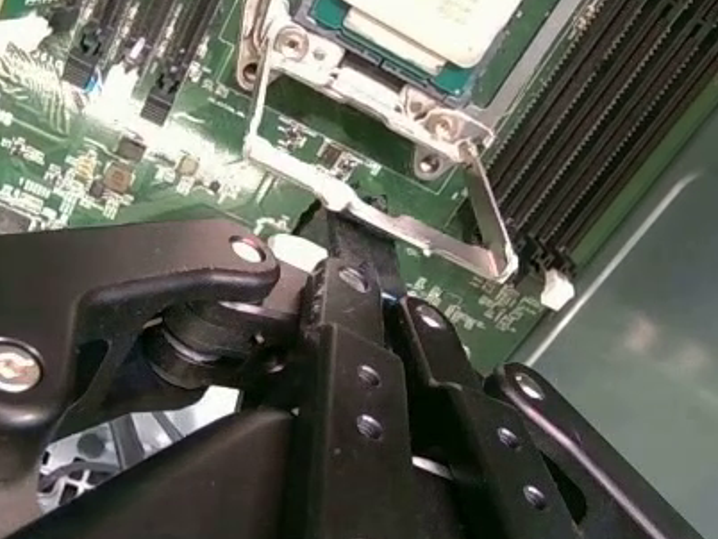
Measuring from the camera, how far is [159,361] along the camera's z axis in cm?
10.7

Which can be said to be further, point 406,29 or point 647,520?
point 406,29

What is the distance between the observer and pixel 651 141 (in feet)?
0.676

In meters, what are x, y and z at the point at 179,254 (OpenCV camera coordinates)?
(-0.026, -0.002, 0.102)

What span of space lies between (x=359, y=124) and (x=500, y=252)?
0.052m

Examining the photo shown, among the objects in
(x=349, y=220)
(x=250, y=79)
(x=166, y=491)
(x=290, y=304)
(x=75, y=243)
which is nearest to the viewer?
(x=166, y=491)

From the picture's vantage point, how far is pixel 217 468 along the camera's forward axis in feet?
0.238

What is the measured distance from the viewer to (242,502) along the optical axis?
71mm

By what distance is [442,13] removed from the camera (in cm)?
17.7

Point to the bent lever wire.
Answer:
[318, 175]

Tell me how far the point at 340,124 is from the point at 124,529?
151mm

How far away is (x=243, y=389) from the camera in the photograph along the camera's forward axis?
0.112 metres

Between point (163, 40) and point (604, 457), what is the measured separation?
5.51 inches

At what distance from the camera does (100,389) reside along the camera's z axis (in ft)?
0.312

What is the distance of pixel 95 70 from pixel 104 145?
1.14 inches

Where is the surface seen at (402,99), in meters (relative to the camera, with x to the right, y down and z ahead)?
(0.011, -0.045, 0.191)

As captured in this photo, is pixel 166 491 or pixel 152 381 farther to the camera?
pixel 152 381

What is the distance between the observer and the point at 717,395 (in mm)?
170
